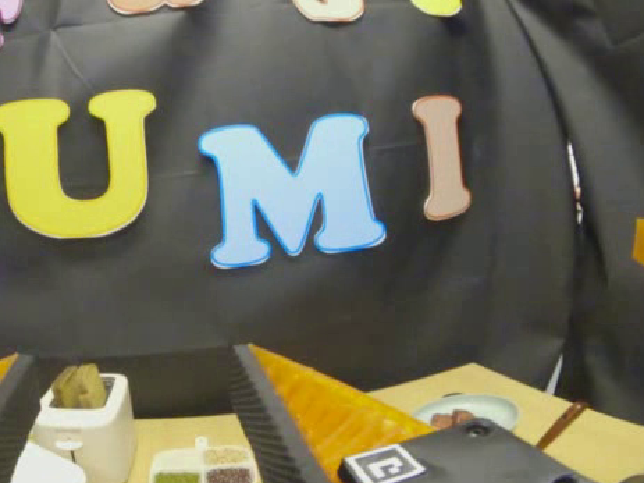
1. Guess how far point <187, 248> is from the lens. No need to be exact.
33 inches.
2. Guess how far point <149, 334> is from the lens. No need to be exact.
32 inches.
3. Guess how far point <132, 127> is from the lens. No need to be exact.
31 inches.
4. Guess how far point <415, 132> is from the lens. No need to be exact.
38 inches.
5. Guess how far point <77, 56> is from the lens. No need to be exact.
31 inches.
6. Guess how far point <440, 67> is from the lens. No need to be exact.
39 inches.
7. Say the depth of point <291, 447>. No need to be exact.
4 inches.
